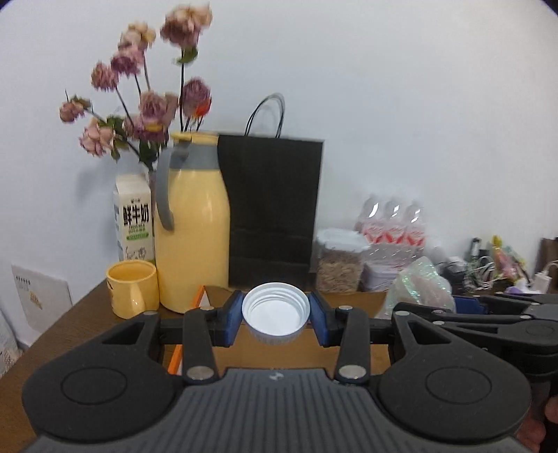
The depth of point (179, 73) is 560mm.
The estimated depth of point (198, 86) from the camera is 412mm.
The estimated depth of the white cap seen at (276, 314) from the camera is 135mm.
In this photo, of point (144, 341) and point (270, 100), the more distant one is point (270, 100).
